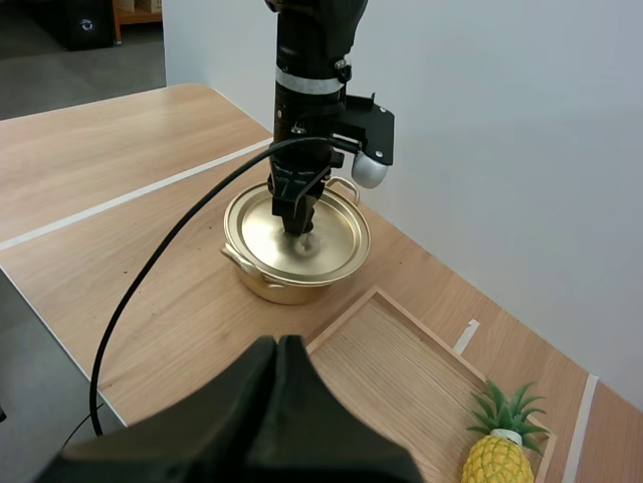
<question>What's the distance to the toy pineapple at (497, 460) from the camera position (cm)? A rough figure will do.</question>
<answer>35 cm.</answer>
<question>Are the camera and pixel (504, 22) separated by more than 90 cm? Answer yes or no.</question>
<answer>No.</answer>
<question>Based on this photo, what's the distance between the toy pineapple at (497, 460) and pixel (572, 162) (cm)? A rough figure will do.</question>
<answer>32 cm.</answer>
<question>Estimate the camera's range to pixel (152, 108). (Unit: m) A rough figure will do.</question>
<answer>0.66 m.</answer>
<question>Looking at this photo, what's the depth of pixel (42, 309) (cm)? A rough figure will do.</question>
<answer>39 cm.</answer>
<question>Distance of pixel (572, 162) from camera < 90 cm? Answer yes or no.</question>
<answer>Yes.</answer>
